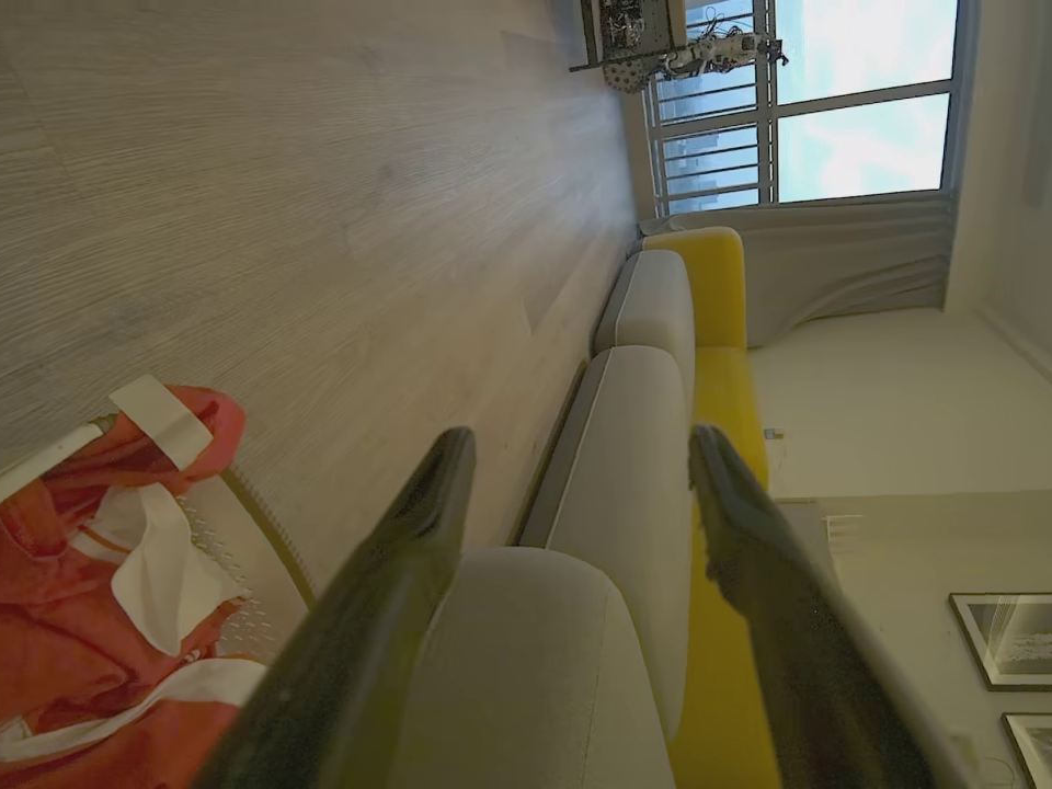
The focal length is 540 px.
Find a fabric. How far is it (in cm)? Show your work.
Pixel: (845, 255)
Edges: (796, 204), (808, 319)
Size in pixels = sqrt((808 - 796)^2 + (319 - 204)^2) = 116 px
True size: about 77.5 cm
Distance = focal length * true size / size in pixels = 540 * 77.5 / 116 = 360.8 cm
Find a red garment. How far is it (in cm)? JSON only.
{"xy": [26, 642], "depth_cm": 28.3}
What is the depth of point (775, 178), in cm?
369.4
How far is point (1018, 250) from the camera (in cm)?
332.2
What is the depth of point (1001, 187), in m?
3.314
